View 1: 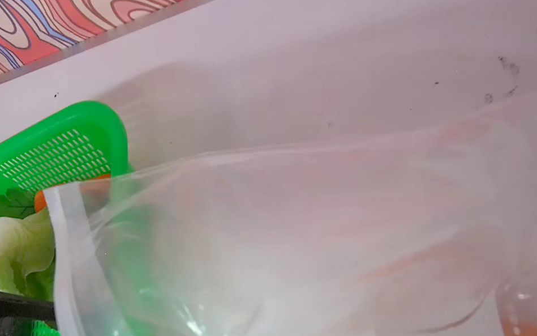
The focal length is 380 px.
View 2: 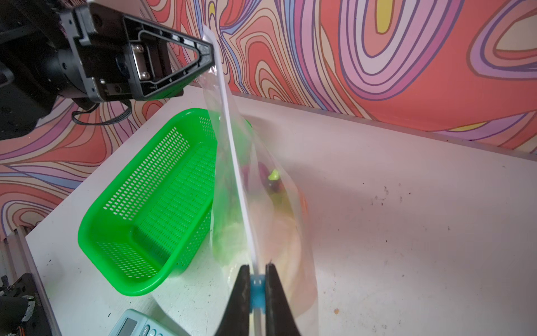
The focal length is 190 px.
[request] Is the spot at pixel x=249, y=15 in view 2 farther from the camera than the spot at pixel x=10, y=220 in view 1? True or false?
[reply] true
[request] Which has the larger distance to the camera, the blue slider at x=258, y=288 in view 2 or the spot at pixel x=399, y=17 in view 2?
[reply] the spot at pixel x=399, y=17 in view 2
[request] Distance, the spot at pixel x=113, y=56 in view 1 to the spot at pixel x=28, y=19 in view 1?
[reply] roughly 163 millimetres
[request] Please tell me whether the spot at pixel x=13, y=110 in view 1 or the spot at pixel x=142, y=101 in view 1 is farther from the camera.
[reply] the spot at pixel x=13, y=110 in view 1
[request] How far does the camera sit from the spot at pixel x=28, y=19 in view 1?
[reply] roughly 533 millimetres
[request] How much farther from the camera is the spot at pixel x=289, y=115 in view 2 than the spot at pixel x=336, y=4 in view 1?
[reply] 130 millimetres
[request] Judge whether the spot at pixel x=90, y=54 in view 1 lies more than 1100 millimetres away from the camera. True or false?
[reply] false
